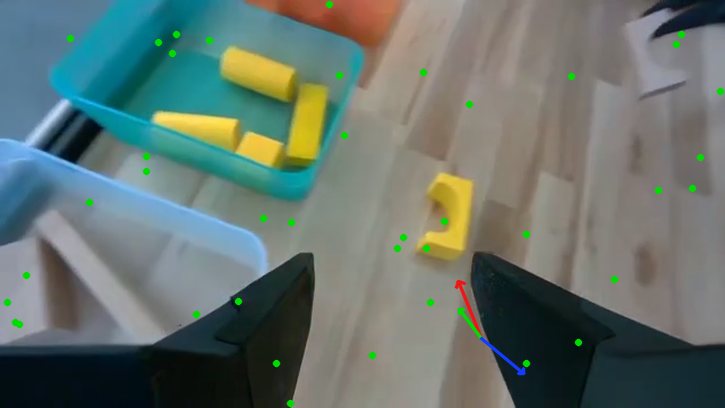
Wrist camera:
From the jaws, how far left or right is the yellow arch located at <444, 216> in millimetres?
Right: 55 mm

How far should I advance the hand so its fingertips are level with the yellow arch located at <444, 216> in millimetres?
Around 189 mm

